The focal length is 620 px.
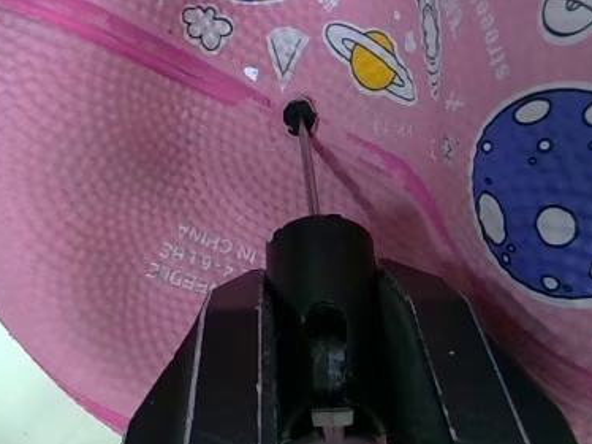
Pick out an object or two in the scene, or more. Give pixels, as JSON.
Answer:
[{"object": "thin metal needle", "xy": [306, 167]}]

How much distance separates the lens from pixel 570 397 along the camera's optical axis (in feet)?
0.26

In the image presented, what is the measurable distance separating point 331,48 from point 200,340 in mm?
66

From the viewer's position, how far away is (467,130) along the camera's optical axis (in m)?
0.09

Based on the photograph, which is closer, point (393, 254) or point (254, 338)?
point (254, 338)

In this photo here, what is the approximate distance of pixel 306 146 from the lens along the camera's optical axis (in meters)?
0.11

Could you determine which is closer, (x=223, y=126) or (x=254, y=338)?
(x=254, y=338)

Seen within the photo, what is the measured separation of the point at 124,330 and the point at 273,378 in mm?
43

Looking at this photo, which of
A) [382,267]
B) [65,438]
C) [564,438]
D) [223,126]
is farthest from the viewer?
[65,438]

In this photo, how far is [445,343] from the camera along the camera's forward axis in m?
0.07

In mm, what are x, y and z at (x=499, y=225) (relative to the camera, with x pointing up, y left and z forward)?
(-1, -27, 83)

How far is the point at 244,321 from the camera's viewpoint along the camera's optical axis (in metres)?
0.08

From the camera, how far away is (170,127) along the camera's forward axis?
0.359 feet

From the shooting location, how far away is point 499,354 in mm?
68

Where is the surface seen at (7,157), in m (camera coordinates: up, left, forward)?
(0.010, 0.045, 0.096)

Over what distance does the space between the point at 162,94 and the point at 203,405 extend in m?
0.06

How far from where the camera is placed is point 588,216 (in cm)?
7.2
